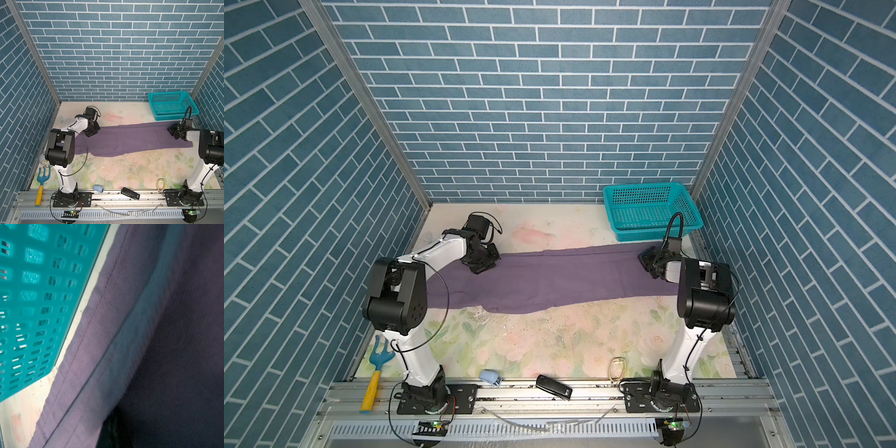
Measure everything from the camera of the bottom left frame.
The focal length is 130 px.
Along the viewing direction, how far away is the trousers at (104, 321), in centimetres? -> 10.0
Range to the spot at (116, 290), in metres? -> 0.090
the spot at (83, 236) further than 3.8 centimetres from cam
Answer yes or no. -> Yes
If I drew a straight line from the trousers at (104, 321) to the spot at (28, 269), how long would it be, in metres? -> 0.054
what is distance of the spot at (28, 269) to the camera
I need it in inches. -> 2.8
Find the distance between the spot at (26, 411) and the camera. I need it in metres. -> 0.285
